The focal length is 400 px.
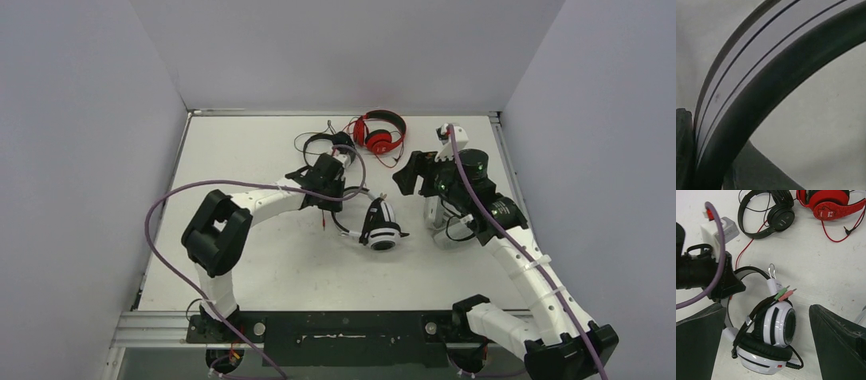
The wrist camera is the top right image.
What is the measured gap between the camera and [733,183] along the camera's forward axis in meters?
0.082

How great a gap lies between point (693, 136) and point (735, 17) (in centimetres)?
7.4

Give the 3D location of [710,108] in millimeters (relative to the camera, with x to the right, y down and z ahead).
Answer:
(-16, 4, 105)

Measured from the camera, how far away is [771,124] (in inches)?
7.96

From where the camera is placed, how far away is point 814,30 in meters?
0.086

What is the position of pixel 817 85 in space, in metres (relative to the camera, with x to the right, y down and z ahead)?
(0.022, -0.005, 0.203)

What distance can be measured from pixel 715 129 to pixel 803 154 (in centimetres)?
12.9

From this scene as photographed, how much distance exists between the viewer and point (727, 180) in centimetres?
8.5

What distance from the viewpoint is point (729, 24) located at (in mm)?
177

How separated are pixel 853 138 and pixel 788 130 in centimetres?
3.9

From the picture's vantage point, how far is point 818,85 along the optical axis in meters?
0.204

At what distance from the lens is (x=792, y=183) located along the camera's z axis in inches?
3.24

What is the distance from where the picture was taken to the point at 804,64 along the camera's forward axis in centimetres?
8.5

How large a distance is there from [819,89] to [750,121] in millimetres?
121

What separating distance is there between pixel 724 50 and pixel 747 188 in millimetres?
51

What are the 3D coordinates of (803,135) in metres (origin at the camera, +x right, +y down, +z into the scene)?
(0.016, 0.020, 0.211)

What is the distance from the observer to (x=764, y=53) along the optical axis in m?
0.097
